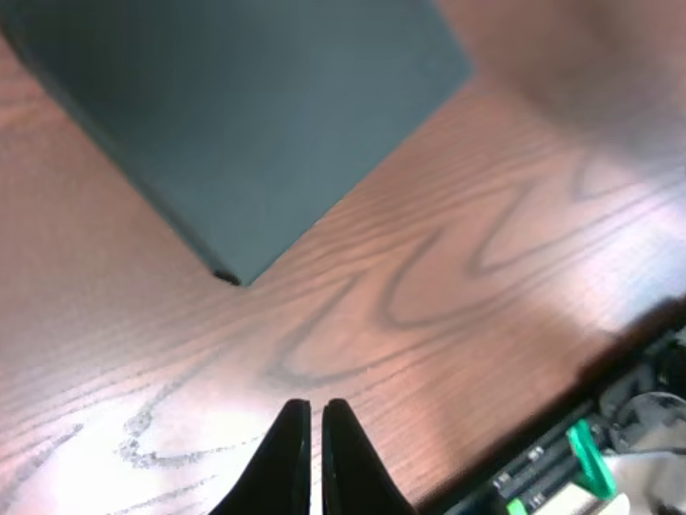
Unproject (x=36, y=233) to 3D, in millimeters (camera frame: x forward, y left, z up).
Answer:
(273, 189, 15)

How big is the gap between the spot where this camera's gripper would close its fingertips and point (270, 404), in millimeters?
257

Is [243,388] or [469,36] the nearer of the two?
[243,388]

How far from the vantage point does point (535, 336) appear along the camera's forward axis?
440 millimetres

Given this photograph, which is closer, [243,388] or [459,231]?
[243,388]

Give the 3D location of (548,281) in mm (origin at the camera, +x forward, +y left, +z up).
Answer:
(446, -191, -22)

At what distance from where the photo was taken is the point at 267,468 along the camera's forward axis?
0.064 m

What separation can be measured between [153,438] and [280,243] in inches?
6.60

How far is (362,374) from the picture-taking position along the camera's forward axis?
367 millimetres

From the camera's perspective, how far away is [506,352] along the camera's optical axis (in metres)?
0.426

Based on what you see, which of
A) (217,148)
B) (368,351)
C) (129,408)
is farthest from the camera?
(368,351)

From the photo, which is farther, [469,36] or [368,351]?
[469,36]

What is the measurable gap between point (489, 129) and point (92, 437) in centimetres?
39.0

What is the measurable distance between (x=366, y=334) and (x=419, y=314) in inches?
1.99

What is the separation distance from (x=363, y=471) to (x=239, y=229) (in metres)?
0.190

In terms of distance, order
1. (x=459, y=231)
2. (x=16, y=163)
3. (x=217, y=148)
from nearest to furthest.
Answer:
1. (x=217, y=148)
2. (x=16, y=163)
3. (x=459, y=231)

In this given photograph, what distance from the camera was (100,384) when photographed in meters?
0.289

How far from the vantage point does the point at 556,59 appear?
44.7 centimetres

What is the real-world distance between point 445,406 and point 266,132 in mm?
279

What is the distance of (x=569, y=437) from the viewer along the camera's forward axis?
1.414ft

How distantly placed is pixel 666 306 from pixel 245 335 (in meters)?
0.456

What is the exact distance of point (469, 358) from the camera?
1.344 feet

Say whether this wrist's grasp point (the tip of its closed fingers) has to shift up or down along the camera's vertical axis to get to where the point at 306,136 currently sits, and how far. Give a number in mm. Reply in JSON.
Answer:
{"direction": "up", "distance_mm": 100}

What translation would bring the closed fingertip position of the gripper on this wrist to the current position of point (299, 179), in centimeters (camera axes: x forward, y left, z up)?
(15.8, 1.7, 7.6)

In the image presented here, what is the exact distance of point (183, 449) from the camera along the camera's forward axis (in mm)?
311

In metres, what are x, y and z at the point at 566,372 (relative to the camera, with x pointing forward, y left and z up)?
(0.457, -0.213, -0.110)

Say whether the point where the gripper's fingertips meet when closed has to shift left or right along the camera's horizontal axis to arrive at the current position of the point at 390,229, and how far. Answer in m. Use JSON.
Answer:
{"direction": "right", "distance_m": 0.045}
